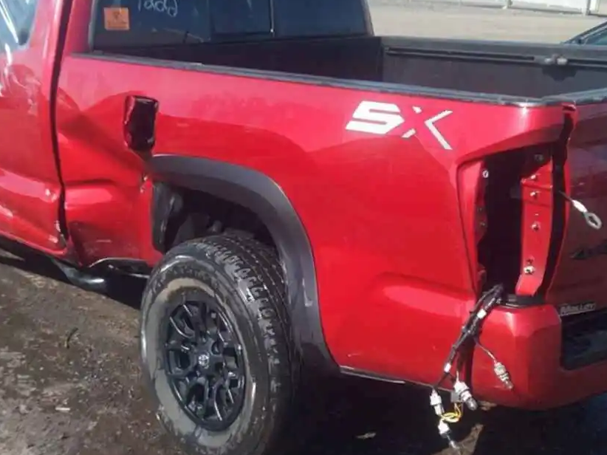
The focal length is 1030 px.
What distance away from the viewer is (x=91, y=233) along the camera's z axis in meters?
4.33

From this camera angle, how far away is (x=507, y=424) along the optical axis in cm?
423

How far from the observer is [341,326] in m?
3.25

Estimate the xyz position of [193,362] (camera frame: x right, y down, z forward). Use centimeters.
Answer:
(-41, 50, 380)

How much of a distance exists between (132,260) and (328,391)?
1009mm

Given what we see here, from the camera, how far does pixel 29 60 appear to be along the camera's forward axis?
4330 mm

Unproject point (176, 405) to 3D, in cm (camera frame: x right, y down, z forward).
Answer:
(-48, 67, 385)

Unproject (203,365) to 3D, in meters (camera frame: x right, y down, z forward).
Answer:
(-0.37, 0.51, 3.75)

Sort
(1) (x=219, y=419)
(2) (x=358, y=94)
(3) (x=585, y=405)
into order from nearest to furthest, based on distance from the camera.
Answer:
(2) (x=358, y=94) < (1) (x=219, y=419) < (3) (x=585, y=405)

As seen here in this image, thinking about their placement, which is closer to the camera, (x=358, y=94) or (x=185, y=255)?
(x=358, y=94)

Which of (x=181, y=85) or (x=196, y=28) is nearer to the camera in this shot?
(x=181, y=85)

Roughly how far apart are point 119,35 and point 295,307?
1.61m

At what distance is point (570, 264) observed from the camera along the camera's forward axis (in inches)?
112

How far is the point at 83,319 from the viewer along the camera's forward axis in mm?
5226

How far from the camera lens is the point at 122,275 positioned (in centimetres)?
449

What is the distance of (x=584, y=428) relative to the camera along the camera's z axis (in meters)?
4.23

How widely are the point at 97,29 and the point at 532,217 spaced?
223 centimetres

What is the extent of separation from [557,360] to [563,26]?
26.6 metres

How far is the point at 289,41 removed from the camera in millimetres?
5002

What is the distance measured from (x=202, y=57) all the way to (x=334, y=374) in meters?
1.84

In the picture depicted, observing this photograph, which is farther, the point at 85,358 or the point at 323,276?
the point at 85,358

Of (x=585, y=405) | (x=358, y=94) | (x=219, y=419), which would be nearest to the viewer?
(x=358, y=94)

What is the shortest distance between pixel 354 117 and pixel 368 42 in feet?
8.04
